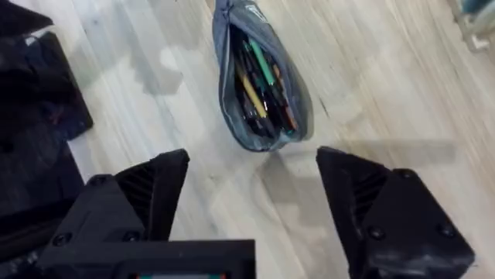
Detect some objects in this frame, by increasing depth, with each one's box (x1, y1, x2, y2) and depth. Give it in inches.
- gray pencil case: [213, 0, 308, 152]; 13.7 in
- yellow pencil: [235, 60, 268, 119]; 15.7 in

